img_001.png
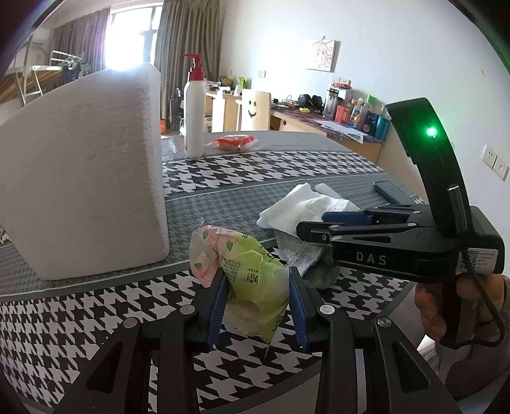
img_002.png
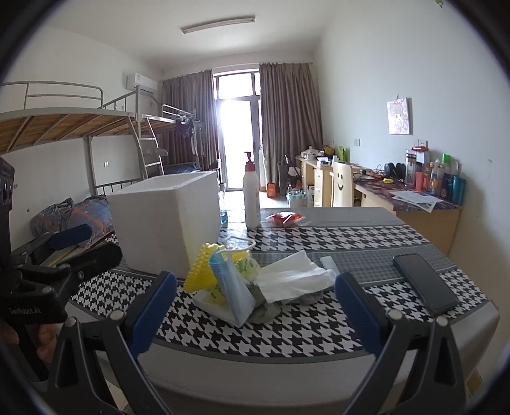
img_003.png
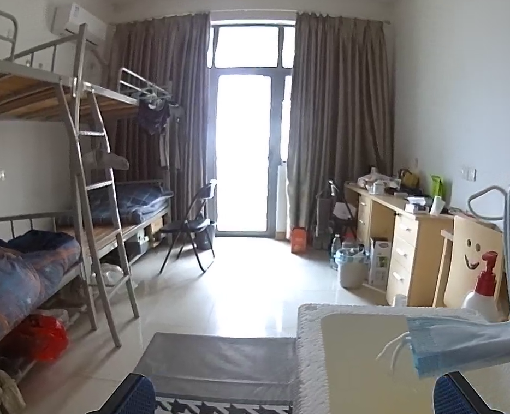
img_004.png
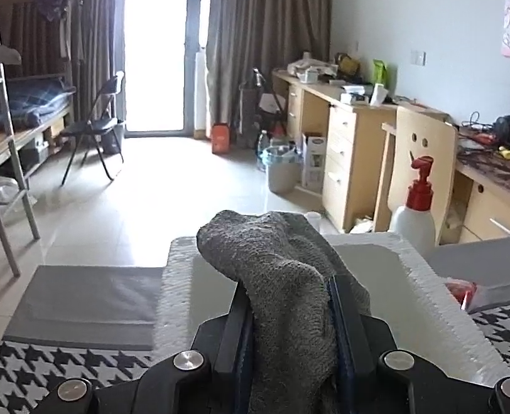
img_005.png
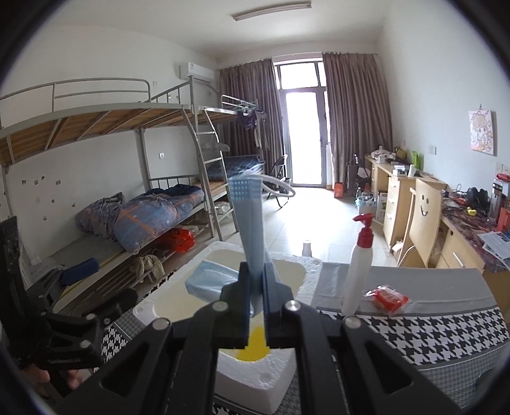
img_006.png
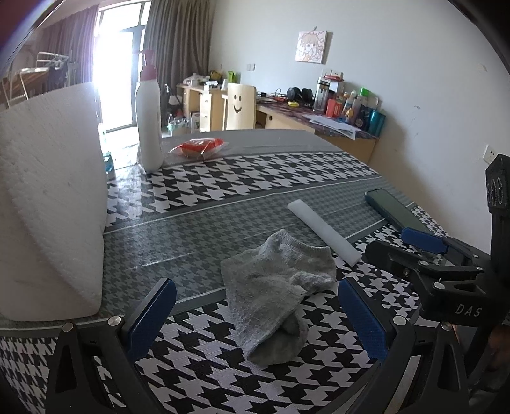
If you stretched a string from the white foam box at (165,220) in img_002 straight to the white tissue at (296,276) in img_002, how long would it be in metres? 0.215
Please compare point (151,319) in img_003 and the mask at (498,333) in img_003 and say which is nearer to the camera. mask at (498,333) in img_003
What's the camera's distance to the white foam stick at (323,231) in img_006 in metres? 0.208
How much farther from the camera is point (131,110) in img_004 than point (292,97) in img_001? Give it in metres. 2.150
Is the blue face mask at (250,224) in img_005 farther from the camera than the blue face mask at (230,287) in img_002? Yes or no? No.
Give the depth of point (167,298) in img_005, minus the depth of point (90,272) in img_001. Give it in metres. 0.077
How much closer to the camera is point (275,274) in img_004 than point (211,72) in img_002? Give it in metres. 3.026
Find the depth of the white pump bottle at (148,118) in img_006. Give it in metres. 0.217
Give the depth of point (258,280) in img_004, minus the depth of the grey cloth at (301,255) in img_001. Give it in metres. -0.064
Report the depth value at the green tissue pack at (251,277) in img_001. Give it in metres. 0.100
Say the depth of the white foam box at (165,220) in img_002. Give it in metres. 0.278
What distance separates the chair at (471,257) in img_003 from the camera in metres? 1.098
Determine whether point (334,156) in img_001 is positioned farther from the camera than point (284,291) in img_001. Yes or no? Yes.
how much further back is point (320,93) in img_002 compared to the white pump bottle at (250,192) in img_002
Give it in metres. 2.589
